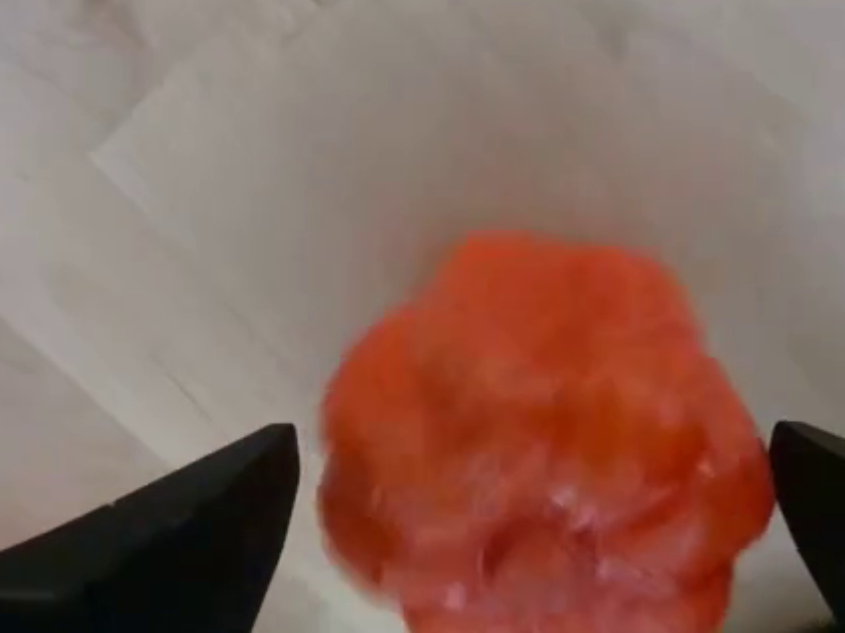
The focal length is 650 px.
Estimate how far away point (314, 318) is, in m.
0.14
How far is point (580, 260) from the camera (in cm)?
11.1
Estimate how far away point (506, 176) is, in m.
0.13
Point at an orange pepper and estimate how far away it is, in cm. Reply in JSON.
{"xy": [542, 454], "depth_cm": 9.0}
